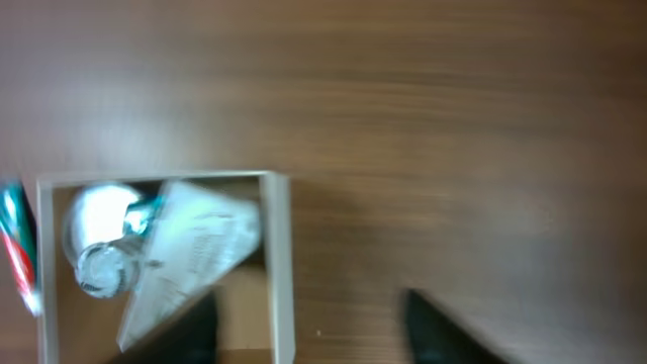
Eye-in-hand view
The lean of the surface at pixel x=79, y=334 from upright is 1°.
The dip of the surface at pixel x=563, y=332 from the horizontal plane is 0°.
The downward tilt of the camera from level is 88°.
